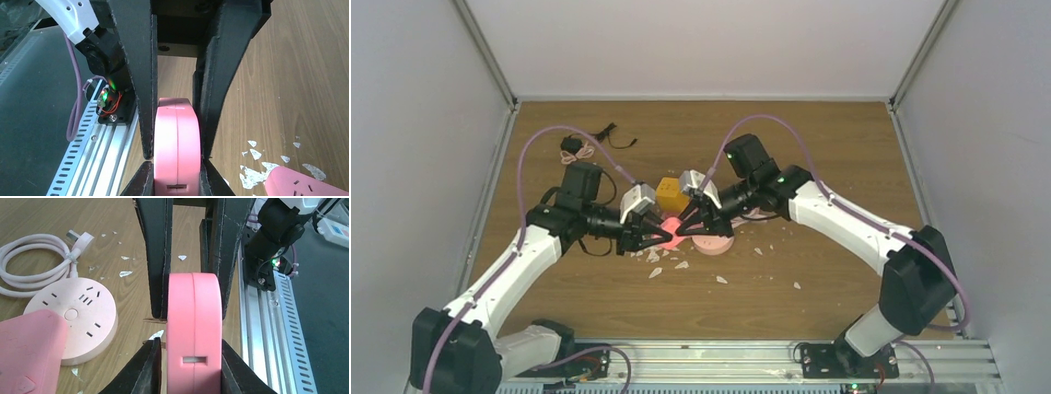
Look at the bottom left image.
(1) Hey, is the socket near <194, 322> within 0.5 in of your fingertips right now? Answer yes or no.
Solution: No.
